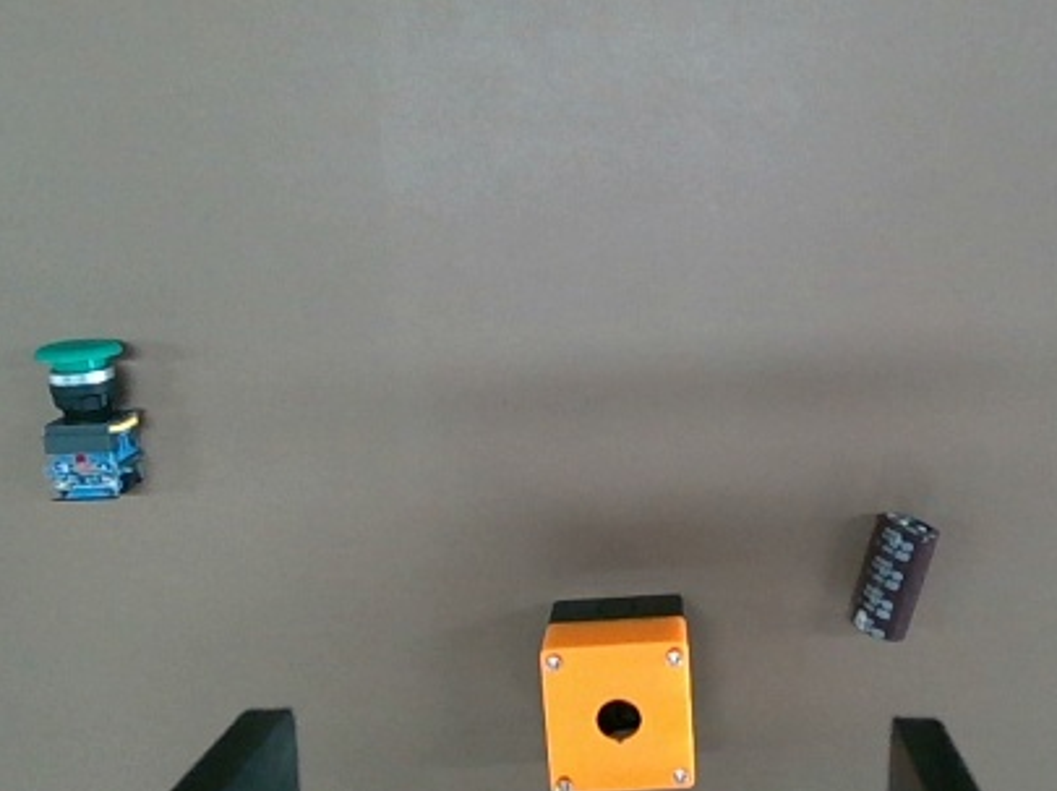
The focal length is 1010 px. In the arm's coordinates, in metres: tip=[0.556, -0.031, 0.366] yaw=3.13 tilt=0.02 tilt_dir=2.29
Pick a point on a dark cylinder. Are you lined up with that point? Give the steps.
Dark cylinder: at (893, 575)
Going straight down, the gripper lands at: (631, 395)
Error right in the image ≈ 0.134 m
Error up in the image ≈ -0.093 m
Image right, in the arm's axes = (cos(yaw), sin(yaw)) = (cos(3.13), sin(3.13)) = (-1.000, 0.012)
Image up, in the arm's axes = (-sin(yaw), cos(yaw)) = (-0.012, -1.000)
Move = error right · image right + error up · image up = 0.134 · (-1.000, 0.012) + (-0.093) · (-0.012, -1.000) = (-0.133, 0.095) m
Target = tip + move = (0.556, -0.031) + (-0.133, 0.095) = (0.423, 0.064) m
Distance to move = √((-0.133)² + 0.095²) = 0.163 m
Lined up (within 0.02 m)? 0.163 ≥ 0.02, so no
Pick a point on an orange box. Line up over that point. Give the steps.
Orange box: at (617, 703)
Going straight down, the gripper lands at: (631, 395)
Error right in the image ≈ -0.010 m
Error up in the image ≈ -0.151 m
Image right, in the arm's axes = (cos(yaw), sin(yaw)) = (cos(3.13), sin(3.13)) = (-1.000, 0.012)
Image up, in the arm's axes = (-sin(yaw), cos(yaw)) = (-0.012, -1.000)
Move = error right · image right + error up · image up = -0.010 · (-1.000, 0.012) + (-0.151) · (-0.012, -1.000) = (0.012, 0.151) m
Target = tip + move = (0.556, -0.031) + (0.012, 0.151) = (0.568, 0.120) m
Distance to move = √(0.012² + 0.151²) = 0.151 m
Lined up before the move (within 0.02 m)? 0.151 ≥ 0.02, so no
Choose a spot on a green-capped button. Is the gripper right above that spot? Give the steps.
Green-capped button: at (79, 418)
Going straight down, the gripper lands at: (631, 395)
Error right in the image ≈ -0.275 m
Error up in the image ≈ -0.002 m
Image right, in the arm's axes = (cos(yaw), sin(yaw)) = (cos(3.13), sin(3.13)) = (-1.000, 0.012)
Image up, in the arm's axes = (-sin(yaw), cos(yaw)) = (-0.012, -1.000)
Move = error right · image right + error up · image up = -0.275 · (-1.000, 0.012) + (-0.002) · (-0.012, -1.000) = (0.275, -0.001) m
Target = tip + move = (0.556, -0.031) + (0.275, -0.001) = (0.831, -0.032) m
Distance to move = √(0.275² + (-0.001)²) = 0.275 m
Lined up (within 0.02 m)? 0.275 ≥ 0.02, so no
